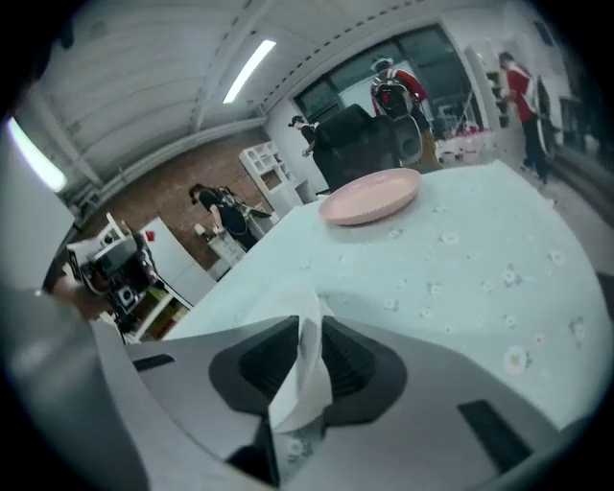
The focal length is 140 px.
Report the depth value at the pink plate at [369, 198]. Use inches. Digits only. 13.2
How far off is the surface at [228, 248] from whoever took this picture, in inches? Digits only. 88.2
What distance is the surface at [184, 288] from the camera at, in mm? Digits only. 1569
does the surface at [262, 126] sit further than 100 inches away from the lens Yes
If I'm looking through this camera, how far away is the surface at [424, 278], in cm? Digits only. 13.2
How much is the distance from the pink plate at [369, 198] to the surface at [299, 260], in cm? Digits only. 23.0
